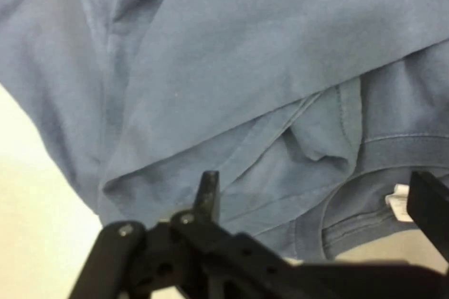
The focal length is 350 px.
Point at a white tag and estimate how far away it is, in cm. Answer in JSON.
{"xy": [398, 206], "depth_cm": 24.2}
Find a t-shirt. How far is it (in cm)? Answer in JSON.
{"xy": [248, 50], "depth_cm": 20.6}
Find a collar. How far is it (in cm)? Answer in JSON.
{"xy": [430, 148], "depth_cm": 24.3}
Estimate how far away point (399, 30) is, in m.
0.23
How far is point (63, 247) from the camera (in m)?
0.28
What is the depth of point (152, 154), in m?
0.22
